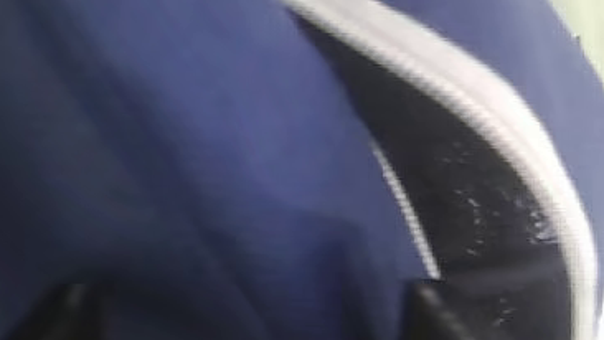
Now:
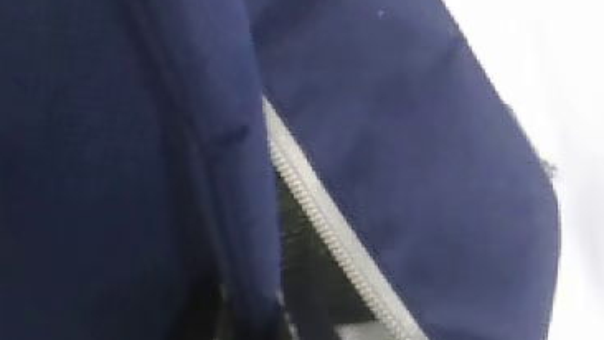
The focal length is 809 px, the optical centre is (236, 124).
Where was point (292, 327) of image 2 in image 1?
on the gripper
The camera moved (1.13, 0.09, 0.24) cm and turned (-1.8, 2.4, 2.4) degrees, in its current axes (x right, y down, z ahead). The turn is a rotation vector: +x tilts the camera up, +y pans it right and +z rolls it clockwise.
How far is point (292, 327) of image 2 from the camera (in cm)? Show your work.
In image 1: it moves with the camera, so can't triangulate
Depth: about 10.3 cm
